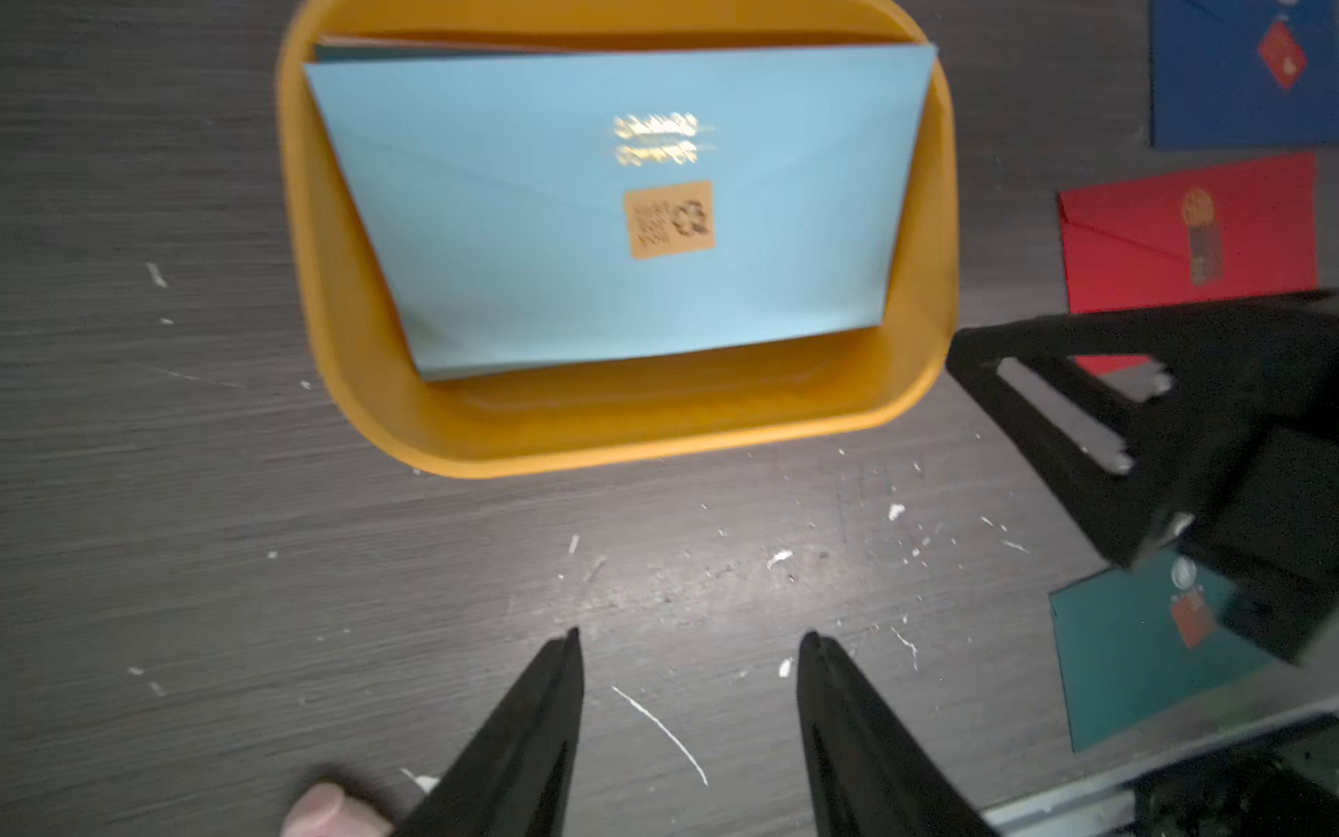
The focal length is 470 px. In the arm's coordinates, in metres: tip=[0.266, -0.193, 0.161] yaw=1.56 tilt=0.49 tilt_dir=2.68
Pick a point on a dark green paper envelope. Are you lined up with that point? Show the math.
Dark green paper envelope: pixel (1132, 669)
Going straight down, the gripper lands at: (614, 502)
Gap right in the picture ≈ 0.347 m
Gap up in the picture ≈ -0.126 m
Picture right, in the arm's axes = (cos(yaw), sin(yaw)) = (cos(1.56), sin(1.56)) = (0.011, 1.000)
Picture up, in the arm's axes = (-sin(yaw), cos(yaw)) = (-1.000, 0.011)
Move = gap right × picture right + gap up × picture up = 0.347 × (0.011, 1.000) + (-0.126) × (-1.000, 0.011) = (0.130, 0.346) m
New position = tip + move = (0.266, -0.193) + (0.130, 0.346) = (0.396, 0.153) m
Distance to move = √(0.130² + 0.346²) = 0.370 m
Lined up (within 0.02 m)? 0.370 ≥ 0.02, so no
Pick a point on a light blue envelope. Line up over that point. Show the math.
Light blue envelope: pixel (476, 146)
Going straight down, the gripper lands at: (614, 502)
Gap right in the picture ≈ -0.050 m
Gap up in the picture ≈ 0.129 m
Picture right, in the arm's axes = (cos(yaw), sin(yaw)) = (cos(1.56), sin(1.56)) = (0.011, 1.000)
Picture up, in the arm's axes = (-sin(yaw), cos(yaw)) = (-1.000, 0.011)
Move = gap right × picture right + gap up × picture up = -0.050 × (0.011, 1.000) + 0.129 × (-1.000, 0.011) = (-0.130, -0.049) m
New position = tip + move = (0.266, -0.193) + (-0.130, -0.049) = (0.136, -0.242) m
Distance to move = √((-0.130)² + (-0.049)²) = 0.139 m
Lined up to begin with (within 0.02 m)? 0.139 ≥ 0.02, so no
